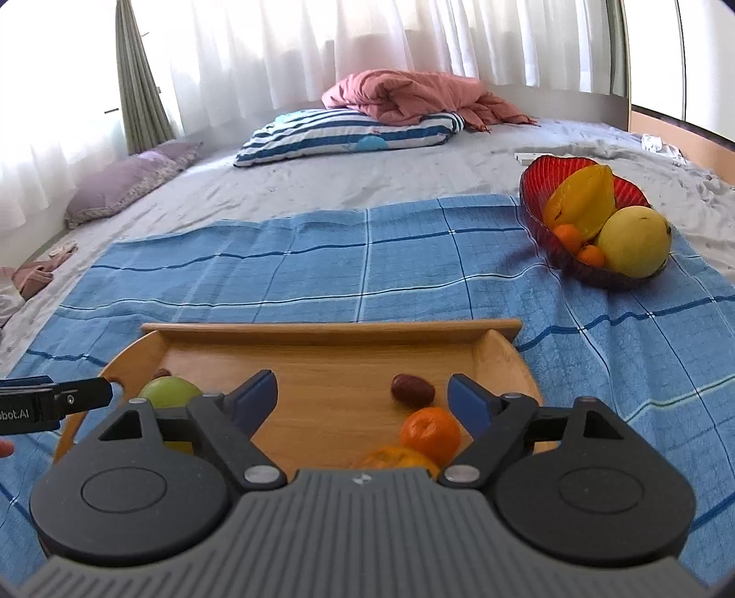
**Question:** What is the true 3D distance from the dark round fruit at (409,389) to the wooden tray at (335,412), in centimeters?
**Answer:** 5.4 cm.

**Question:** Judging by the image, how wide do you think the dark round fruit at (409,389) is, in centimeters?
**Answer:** 2.1 cm.

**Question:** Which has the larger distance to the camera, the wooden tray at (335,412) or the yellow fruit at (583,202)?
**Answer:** The yellow fruit.

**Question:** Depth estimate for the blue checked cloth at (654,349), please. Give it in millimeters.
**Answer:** 221 mm.

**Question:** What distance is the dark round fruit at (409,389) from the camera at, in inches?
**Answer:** 8.7 in.

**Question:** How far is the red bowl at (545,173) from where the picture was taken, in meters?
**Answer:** 0.378 m.

